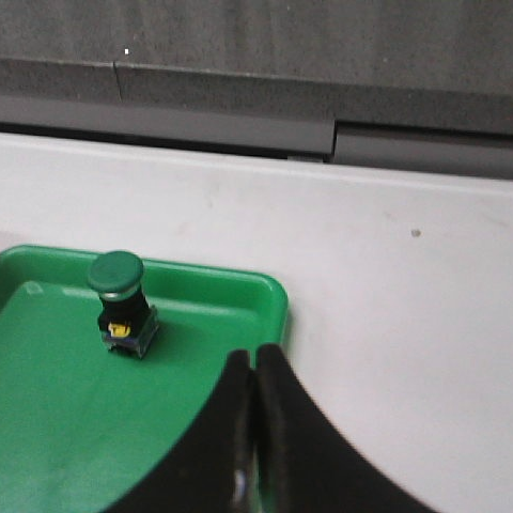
(1) For someone looking through this camera's viewfinder, is the green tray at pixel (33,419) on their left or right?
Solution: Left
(2) To move the green tray at pixel (33,419) closer to the middle of the picture, which way would it have to go, left or right?
Solution: Right
